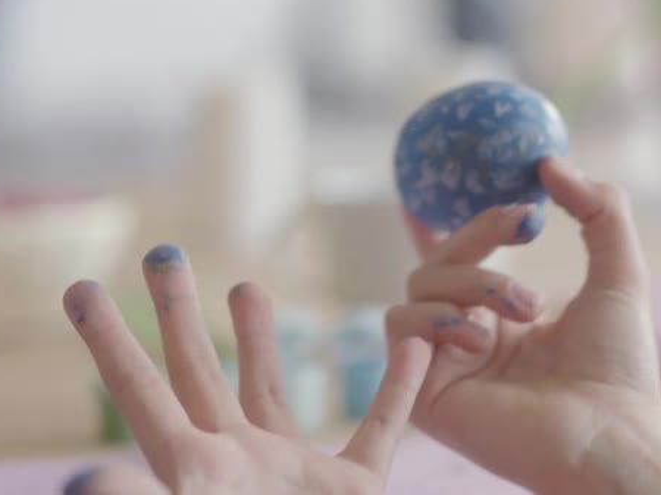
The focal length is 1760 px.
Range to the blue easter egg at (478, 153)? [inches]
Its depth is about 22.4 inches.
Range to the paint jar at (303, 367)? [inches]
Its depth is about 25.7 inches.
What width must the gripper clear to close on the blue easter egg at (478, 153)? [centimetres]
Approximately 5.4 centimetres.
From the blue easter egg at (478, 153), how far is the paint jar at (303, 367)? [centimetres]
It comes to 12.8 centimetres.
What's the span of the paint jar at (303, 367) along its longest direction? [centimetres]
Best guess, 4.6 centimetres.
